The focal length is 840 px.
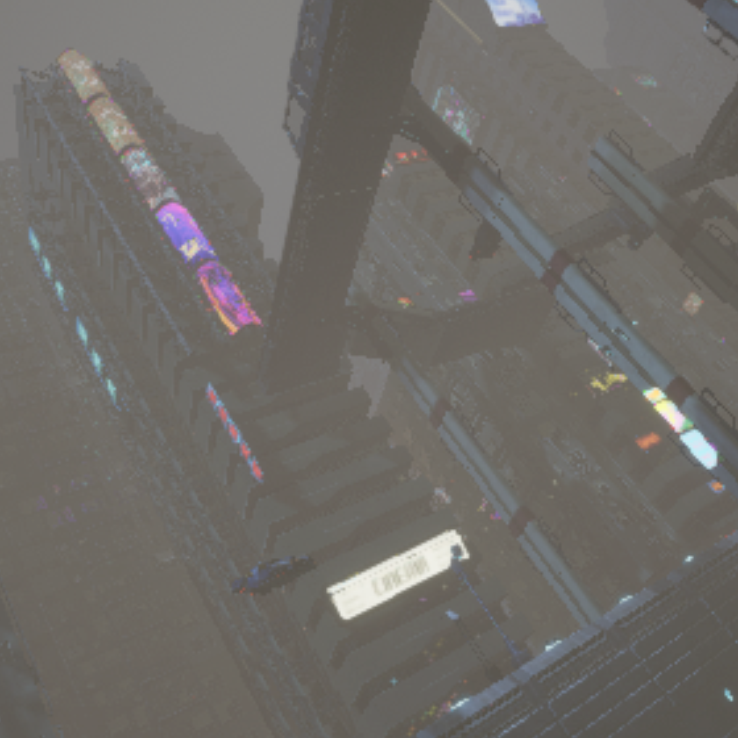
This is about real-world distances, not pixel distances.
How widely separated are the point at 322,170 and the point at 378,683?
31.0 m

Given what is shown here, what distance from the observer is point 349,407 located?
6426cm

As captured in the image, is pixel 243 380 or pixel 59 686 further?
pixel 59 686

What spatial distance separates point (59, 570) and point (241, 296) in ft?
105

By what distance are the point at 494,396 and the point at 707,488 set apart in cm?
1856

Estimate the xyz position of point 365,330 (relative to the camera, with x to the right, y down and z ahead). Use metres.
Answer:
(0.08, -2.64, 58.70)

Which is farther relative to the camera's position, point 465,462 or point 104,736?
point 104,736

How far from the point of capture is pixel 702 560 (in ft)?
158

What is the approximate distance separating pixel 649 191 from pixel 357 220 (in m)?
18.0

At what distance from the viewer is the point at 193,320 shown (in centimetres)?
6663

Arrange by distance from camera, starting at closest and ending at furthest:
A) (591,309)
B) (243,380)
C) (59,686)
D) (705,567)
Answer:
(591,309) → (705,567) → (243,380) → (59,686)

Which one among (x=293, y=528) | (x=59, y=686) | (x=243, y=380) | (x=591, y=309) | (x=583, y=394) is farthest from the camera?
(x=59, y=686)

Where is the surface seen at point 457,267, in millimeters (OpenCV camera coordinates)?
(8737, -9549, 78988)

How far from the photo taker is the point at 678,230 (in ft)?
157

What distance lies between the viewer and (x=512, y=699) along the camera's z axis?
39807 millimetres

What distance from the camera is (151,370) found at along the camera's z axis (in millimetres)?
69184

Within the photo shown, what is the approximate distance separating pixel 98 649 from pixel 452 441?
41.1 m

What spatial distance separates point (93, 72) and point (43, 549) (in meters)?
44.3

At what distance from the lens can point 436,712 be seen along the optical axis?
5152cm

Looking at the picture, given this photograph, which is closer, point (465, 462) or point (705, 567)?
point (705, 567)

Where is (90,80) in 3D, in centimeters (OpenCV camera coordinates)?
(-2550, -2713, 8287)

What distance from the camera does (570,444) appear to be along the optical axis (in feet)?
216

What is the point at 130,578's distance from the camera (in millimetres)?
81319
